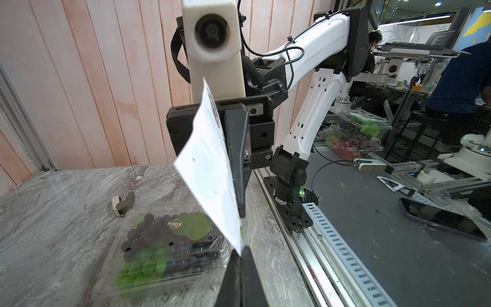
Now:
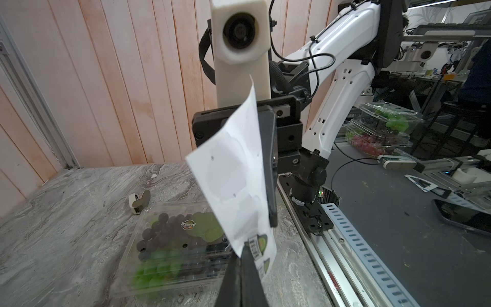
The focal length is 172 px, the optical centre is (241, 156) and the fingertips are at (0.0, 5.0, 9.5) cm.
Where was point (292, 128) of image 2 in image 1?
[264, 126]
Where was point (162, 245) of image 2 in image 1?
[148, 245]
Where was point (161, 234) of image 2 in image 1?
[146, 234]
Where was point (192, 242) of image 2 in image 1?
[177, 241]
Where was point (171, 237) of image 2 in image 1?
[156, 236]
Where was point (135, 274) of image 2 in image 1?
[120, 273]
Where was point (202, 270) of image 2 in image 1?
[188, 267]
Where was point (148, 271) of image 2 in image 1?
[133, 270]
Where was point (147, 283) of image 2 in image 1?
[132, 282]
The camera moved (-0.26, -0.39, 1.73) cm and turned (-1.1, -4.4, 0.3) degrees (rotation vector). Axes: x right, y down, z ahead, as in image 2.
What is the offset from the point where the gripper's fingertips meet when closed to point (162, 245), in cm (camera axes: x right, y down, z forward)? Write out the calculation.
Same point in image 1: (148, 245)
Lens distortion: small
Without the rotation = (148, 245) rotated by (1.1, 4.4, -0.3) degrees = (166, 238)
Parallax in y = 238 - 245 = -7 px, too small to triangulate
Depth: about 28.8 cm
Right of the camera: about -13.1 cm
Down from the camera: about 13.9 cm
From the fingertips = (right, down, depth) - fingertips = (-13.1, 13.9, 28.8) - (0.0, 5.0, 9.5) = (-13.1, 8.9, 19.3) cm
If I closed now, would that point be between the fingertips? no
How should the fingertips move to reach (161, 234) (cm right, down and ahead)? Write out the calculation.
Same point in image 1: (146, 234)
Lens distortion: small
Without the rotation = (146, 234) rotated by (1.1, 4.4, -0.3) degrees = (164, 228)
Parallax in y = 228 - 234 = -6 px, too small to triangulate
Depth: about 29.7 cm
Right of the camera: about -13.8 cm
Down from the camera: about 12.5 cm
From the fingertips = (right, down, depth) - fingertips = (-13.8, 12.5, 29.7) - (0.0, 5.0, 9.5) = (-13.8, 7.5, 20.2) cm
If I closed now, would that point be between the fingertips? no
